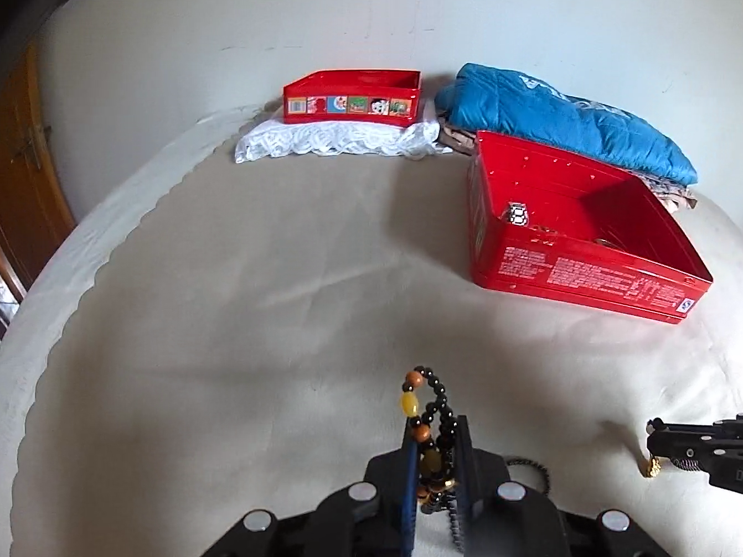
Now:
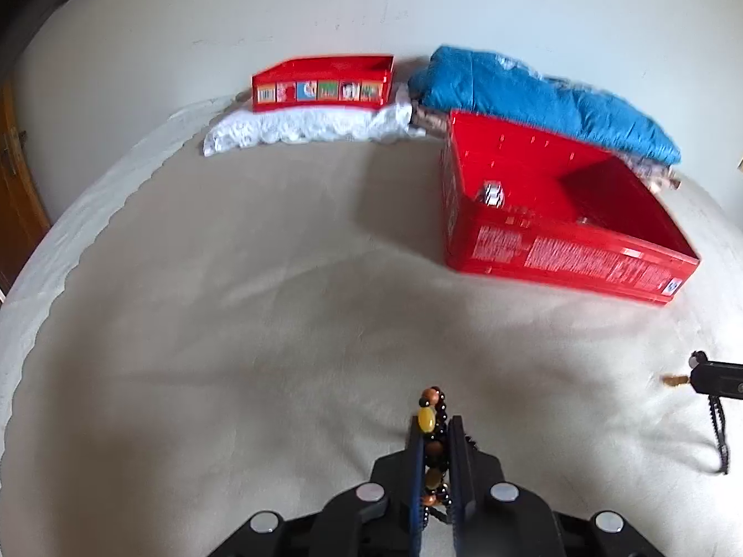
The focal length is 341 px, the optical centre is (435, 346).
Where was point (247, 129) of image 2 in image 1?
[279, 139]
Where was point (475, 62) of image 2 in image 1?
[500, 81]
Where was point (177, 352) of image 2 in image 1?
[212, 350]
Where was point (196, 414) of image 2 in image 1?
[230, 409]
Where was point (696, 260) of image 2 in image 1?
[708, 281]
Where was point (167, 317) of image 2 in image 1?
[202, 316]
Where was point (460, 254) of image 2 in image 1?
[487, 270]
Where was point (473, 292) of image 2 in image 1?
[498, 307]
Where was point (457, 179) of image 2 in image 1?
[484, 198]
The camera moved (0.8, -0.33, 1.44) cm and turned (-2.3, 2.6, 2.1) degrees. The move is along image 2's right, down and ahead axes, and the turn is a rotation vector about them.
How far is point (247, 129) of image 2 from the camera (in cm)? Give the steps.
Match in image 1: (279, 139)
Lens distortion: too large to triangulate
Depth ≈ 35.4 cm
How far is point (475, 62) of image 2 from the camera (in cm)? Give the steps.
Match in image 1: (500, 81)
Lens distortion: too large to triangulate
Depth ≈ 40.2 cm
